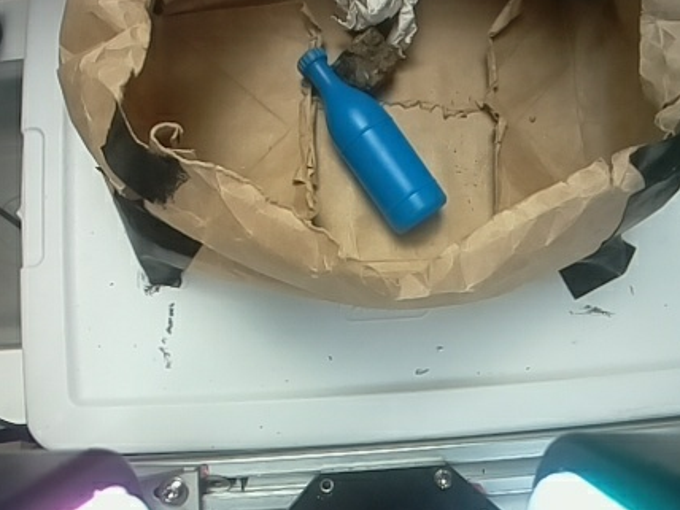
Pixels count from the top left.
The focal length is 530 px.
Prompt: Work out how far pixel (316, 175) is from the camera's viewpoint. (in centimetres) Round it. Write numbers in words.
Response: thirty-one centimetres

Prompt: Find the bag and give the pixel. Don't guess: give "null" if it isn't shown.
Response: (100, 59)

Prompt: What's the distance to the bottle from the camera position? (in centimetres) Round it. Write numbers in words. Don't guess: give "null" if it isn't shown.
Response: twenty-nine centimetres

Prompt: please estimate depth for the white lid at (394, 364)
(in centimetres) Round it. Write numbers in words. Don't guess: give "null" if it isn't shown.
Response: thirty-one centimetres

